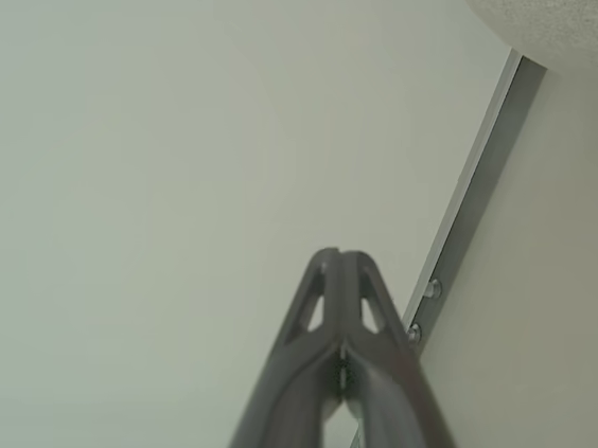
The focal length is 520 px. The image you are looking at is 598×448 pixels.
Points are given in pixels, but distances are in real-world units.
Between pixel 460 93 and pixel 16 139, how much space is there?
1.970 feet

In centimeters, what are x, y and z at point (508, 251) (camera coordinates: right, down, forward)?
(33.3, 4.2, 82.0)

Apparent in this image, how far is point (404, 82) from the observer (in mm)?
735

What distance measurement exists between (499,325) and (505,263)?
0.100 meters

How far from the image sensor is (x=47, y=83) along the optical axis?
66.8 cm

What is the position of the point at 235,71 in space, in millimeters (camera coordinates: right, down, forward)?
(-81, -198, 696)

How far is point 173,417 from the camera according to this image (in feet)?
3.137

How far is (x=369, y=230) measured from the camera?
0.840 m

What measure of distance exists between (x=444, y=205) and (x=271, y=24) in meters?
0.383

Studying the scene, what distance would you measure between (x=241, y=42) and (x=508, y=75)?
1.244 ft

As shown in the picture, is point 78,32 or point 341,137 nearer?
point 78,32

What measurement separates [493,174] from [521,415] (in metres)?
0.394

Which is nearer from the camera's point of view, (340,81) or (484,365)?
(340,81)

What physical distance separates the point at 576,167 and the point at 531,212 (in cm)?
9.9

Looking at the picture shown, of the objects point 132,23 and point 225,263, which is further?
point 225,263

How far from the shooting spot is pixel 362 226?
0.836 meters

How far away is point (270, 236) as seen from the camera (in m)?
0.816

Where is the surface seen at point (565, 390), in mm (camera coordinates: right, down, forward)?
(349, 216, 654)

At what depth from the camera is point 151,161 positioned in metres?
0.735

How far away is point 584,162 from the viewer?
69.1 cm

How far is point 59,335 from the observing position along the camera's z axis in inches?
33.00
